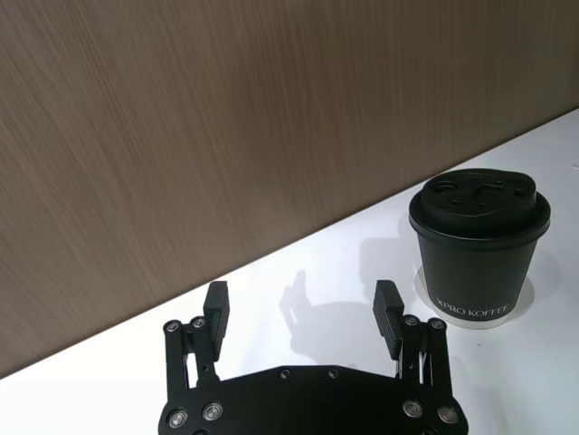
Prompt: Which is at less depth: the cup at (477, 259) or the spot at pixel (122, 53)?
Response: The cup at (477, 259).

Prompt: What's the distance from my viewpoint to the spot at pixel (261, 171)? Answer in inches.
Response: 15.0 in.

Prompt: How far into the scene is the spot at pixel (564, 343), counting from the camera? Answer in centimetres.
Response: 24.3 cm.

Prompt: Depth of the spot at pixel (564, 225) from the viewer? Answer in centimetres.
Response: 35.1 cm.

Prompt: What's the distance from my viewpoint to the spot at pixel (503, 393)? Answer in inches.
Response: 8.6 in.

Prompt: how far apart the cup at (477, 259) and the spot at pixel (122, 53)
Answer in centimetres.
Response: 30.7 cm.

